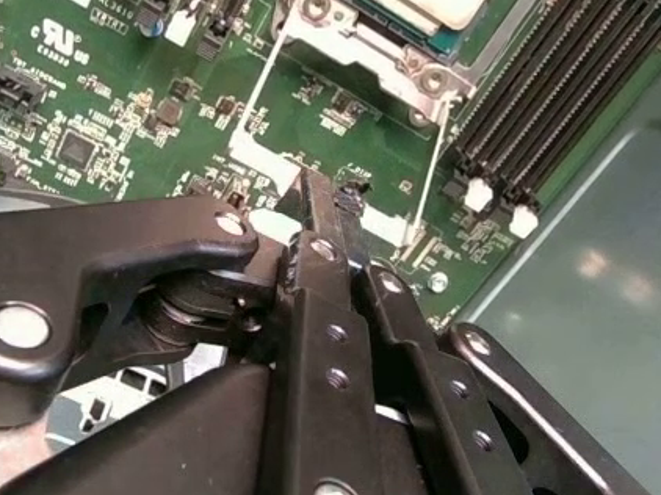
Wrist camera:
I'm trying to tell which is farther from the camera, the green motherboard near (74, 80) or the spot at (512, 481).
The green motherboard near (74, 80).
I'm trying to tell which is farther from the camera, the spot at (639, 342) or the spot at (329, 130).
The spot at (329, 130).
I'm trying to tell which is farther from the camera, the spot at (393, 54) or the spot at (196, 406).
The spot at (393, 54).
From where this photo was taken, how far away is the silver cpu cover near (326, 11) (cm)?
Around 19.7 cm.
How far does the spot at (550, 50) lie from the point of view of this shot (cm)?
Around 21.6 cm.
